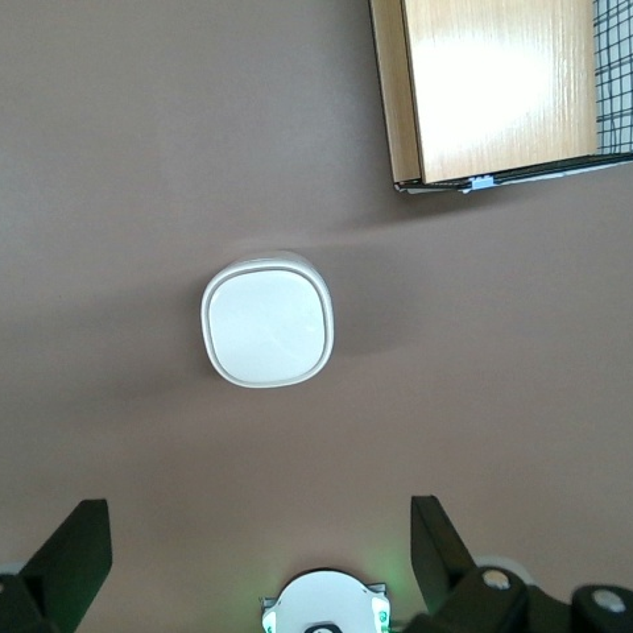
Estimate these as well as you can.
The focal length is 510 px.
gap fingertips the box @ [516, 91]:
430mm
